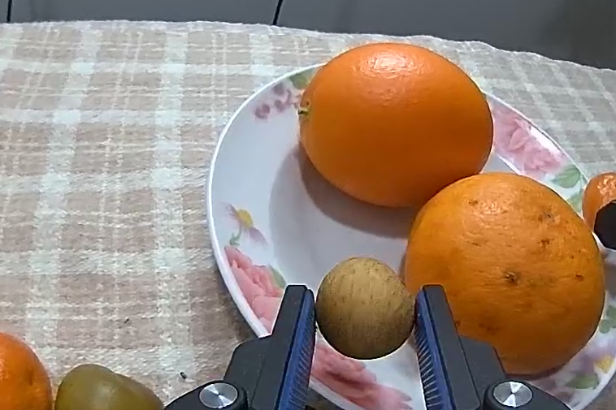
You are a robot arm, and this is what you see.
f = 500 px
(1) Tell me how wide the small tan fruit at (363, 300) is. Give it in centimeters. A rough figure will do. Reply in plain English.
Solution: Edge to edge, the small tan fruit at (363, 300) spans 2 cm.
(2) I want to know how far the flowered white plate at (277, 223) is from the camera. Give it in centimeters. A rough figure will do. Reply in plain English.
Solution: The flowered white plate at (277, 223) has a depth from the camera of 18 cm.
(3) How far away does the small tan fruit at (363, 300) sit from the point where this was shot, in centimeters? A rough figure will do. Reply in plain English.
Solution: Seen from the camera, the small tan fruit at (363, 300) lies at a depth of 11 cm.
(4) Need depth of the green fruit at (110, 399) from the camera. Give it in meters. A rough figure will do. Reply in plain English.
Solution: The green fruit at (110, 399) sits 0.11 m from the camera.
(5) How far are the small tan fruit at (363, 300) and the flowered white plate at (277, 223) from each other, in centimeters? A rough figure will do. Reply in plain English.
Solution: The small tan fruit at (363, 300) and the flowered white plate at (277, 223) are 7 cm apart.
